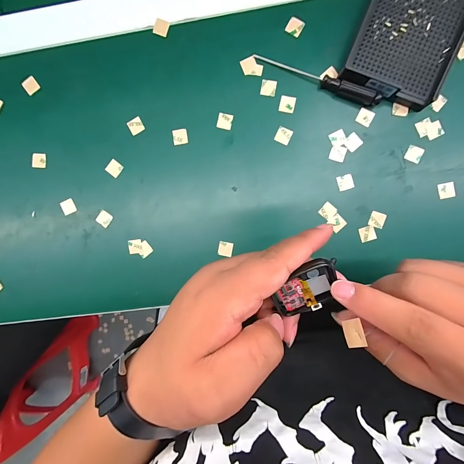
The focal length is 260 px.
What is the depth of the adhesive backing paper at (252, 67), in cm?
26.5
